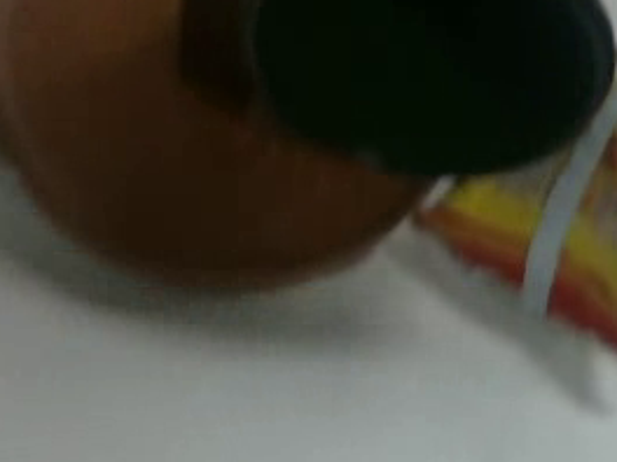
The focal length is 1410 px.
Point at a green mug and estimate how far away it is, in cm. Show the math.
Position in the image: (428, 33)
Edges: (244, 25), (611, 25)
Span in pixels = 611 − 244 = 367 px
Actual span ≈ 8.8 cm
Distance = focal length × actual span / span in pixels = 1410 × 8.8 / 367 = 33.8 cm
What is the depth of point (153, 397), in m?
0.412
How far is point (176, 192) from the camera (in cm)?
42.0
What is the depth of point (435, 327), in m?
0.436
